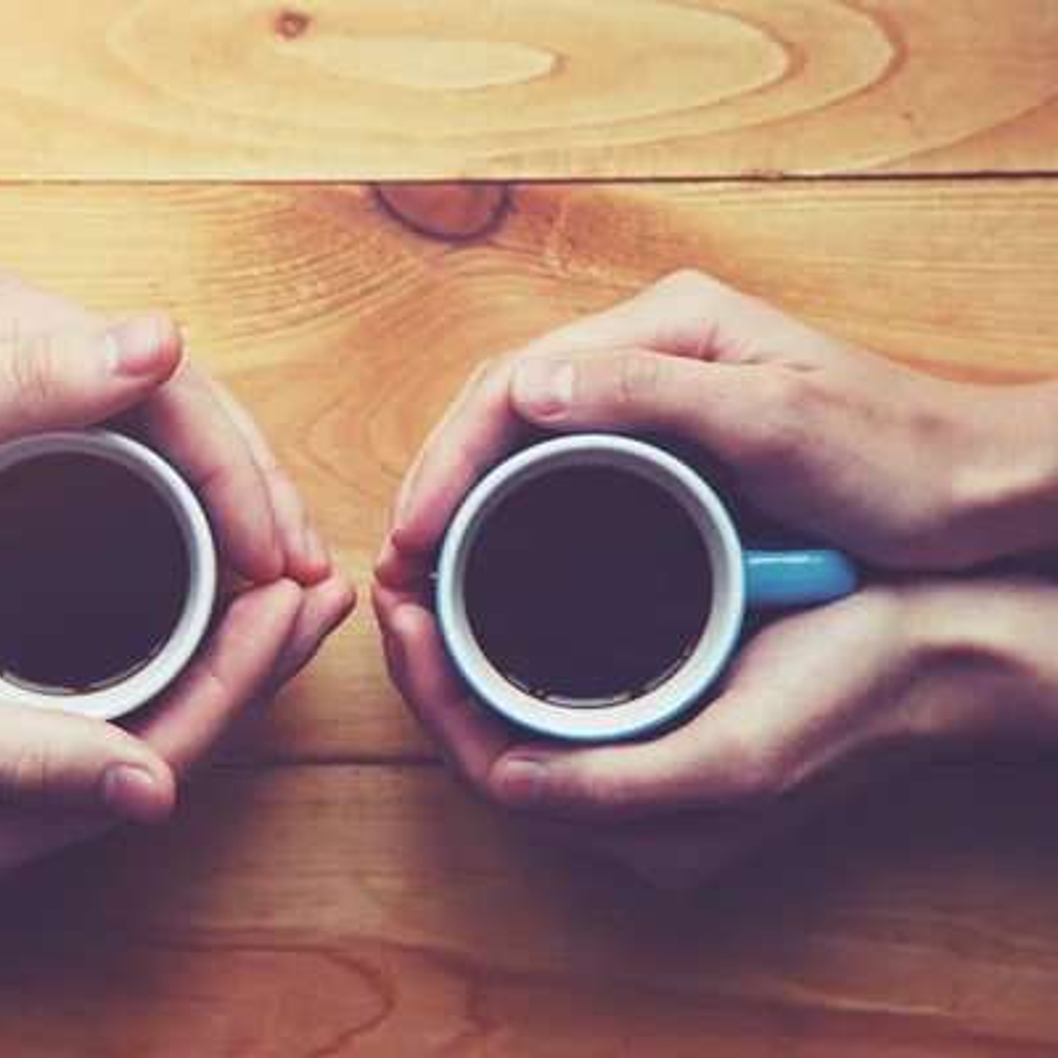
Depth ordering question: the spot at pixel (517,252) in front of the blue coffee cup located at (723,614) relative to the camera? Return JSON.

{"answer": false}

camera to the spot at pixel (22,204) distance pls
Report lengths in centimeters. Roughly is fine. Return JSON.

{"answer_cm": 72}

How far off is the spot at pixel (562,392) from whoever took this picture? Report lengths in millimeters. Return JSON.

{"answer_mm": 606}

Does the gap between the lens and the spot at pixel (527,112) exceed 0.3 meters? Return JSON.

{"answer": true}

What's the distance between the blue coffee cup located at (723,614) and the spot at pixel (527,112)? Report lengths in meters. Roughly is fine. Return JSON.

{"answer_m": 0.19}

